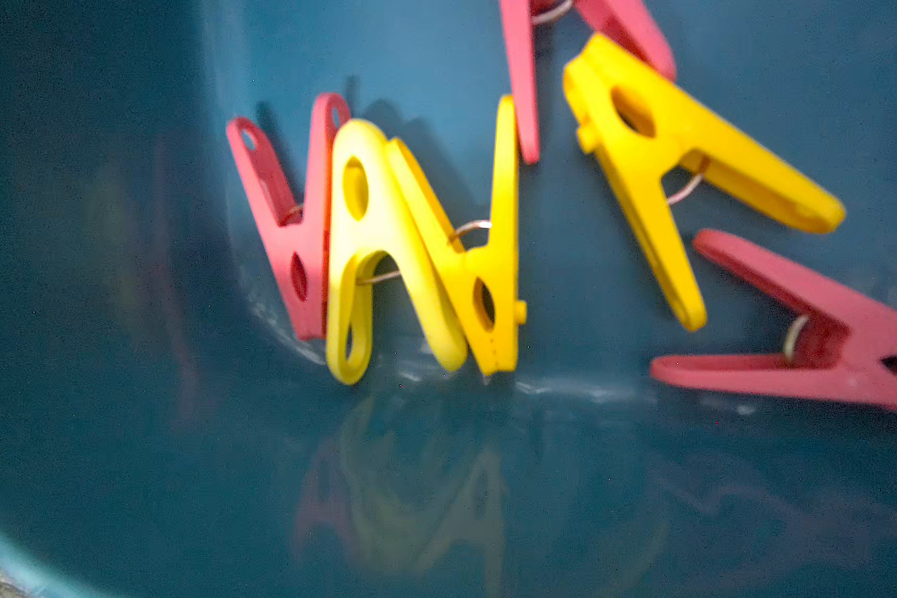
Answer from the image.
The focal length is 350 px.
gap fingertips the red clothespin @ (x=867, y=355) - 3.6 inches
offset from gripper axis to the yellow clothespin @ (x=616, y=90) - right: 1.1 inches, up: 3.7 inches
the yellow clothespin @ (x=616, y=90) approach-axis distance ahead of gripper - 0.6 inches
